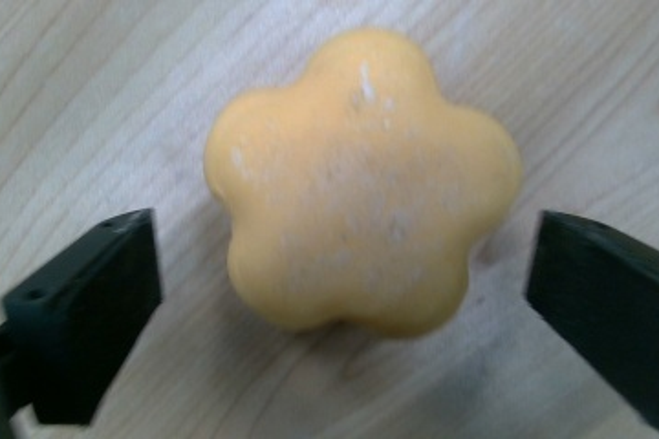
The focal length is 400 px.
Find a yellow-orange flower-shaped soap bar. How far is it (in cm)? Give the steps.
Location: (363, 172)
Endpoints: (247, 94), (461, 298)
Span in pixels = sqrt((461 - 247)**2 + (298 - 94)**2) = 296 px
True span ~ 5.9 cm
Distance = focal length * true span / span in pixels = 400 * 5.9 / 296 = 8.0 cm
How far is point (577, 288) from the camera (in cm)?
7.6
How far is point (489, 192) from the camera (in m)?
0.07
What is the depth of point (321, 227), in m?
0.08
